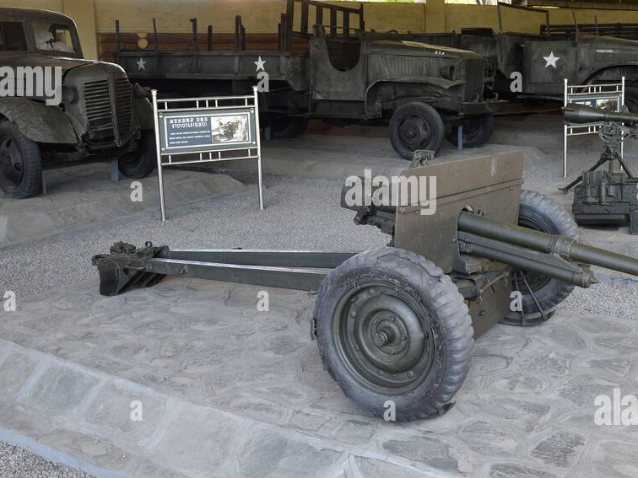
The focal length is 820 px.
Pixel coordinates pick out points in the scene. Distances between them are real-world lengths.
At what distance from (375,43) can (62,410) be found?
8.97 meters

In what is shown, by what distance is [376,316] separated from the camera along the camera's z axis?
3.48 meters

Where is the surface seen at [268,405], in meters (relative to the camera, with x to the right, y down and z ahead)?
(-0.22, 0.74, 3.69)

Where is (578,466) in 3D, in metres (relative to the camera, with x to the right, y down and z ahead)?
(1.00, 0.88, 3.10)

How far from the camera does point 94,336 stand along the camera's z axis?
4.56m

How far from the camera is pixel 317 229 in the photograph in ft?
27.1

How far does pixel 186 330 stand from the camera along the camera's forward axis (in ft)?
15.2

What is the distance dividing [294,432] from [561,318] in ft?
6.14

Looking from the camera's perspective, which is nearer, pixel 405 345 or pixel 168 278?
pixel 405 345

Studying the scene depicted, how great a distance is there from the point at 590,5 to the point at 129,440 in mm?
33693

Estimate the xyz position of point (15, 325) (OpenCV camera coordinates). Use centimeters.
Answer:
(-168, 48, 477)

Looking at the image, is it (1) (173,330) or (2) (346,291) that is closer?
(2) (346,291)

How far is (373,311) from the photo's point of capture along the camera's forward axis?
3.49 meters

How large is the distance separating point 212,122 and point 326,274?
17.7 feet

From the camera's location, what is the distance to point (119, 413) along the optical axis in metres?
3.92

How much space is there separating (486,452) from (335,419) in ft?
2.24

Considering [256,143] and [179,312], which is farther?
[256,143]

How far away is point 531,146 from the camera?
12874 millimetres

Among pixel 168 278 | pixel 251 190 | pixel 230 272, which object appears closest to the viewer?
pixel 230 272

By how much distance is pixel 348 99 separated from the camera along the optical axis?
482 inches

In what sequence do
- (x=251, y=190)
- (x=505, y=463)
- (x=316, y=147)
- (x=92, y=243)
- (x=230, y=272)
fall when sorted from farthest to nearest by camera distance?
(x=316, y=147) → (x=251, y=190) → (x=92, y=243) → (x=230, y=272) → (x=505, y=463)

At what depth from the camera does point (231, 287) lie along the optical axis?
5413 mm

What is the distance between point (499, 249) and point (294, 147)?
999cm
